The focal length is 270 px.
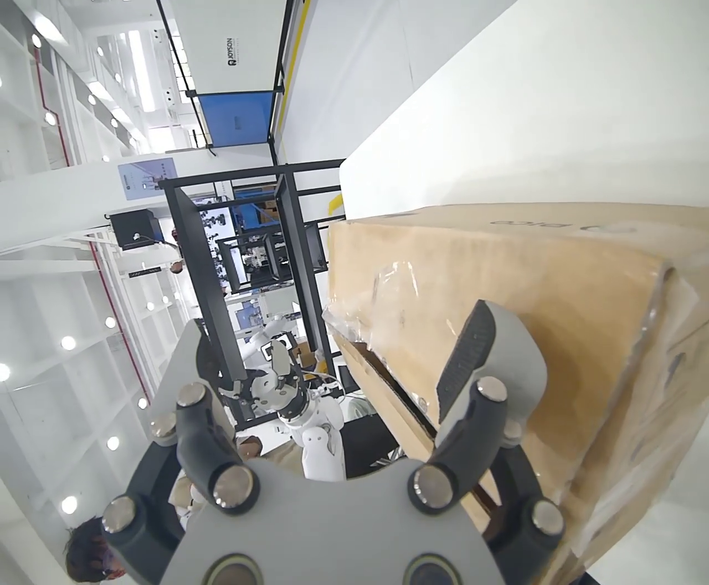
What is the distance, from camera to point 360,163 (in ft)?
1.878

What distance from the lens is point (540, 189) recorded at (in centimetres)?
24.4

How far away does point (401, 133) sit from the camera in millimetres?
402

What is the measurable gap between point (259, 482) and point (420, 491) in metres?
0.038

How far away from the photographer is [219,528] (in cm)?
6.1

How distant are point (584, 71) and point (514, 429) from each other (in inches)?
10.91

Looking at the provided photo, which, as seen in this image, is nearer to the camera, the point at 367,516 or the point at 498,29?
the point at 367,516

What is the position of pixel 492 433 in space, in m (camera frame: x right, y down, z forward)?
(0.037, 0.034, 0.067)

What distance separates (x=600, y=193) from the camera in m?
0.200

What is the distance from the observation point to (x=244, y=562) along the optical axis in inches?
2.25

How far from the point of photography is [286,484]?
0.213 feet

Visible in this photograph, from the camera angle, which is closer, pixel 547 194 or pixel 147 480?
pixel 147 480

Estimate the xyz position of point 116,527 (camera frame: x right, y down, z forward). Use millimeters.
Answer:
(-56, 55, 61)

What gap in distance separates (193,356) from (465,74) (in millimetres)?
372

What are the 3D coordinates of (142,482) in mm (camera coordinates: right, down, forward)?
(-52, 47, 66)

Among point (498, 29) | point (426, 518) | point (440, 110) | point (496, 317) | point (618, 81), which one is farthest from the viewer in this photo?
point (440, 110)

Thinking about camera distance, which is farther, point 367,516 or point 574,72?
point 574,72

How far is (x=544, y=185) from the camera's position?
0.784 ft

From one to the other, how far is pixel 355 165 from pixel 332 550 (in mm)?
643

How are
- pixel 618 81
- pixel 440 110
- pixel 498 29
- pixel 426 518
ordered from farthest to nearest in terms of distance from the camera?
pixel 440 110, pixel 498 29, pixel 618 81, pixel 426 518

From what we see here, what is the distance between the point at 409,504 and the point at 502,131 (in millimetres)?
329

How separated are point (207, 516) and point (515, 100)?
35.7 cm

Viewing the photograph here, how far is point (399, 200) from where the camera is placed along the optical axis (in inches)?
18.33
